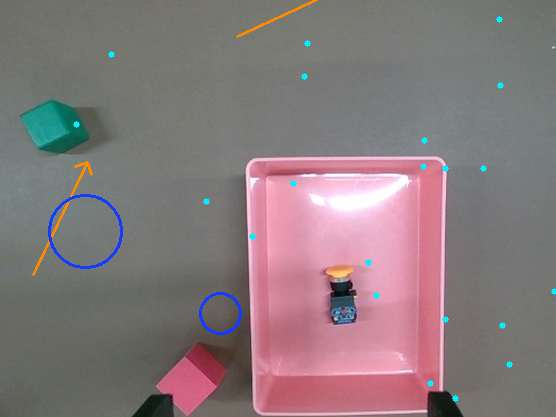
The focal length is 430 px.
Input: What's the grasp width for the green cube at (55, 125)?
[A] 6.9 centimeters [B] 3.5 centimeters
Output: A
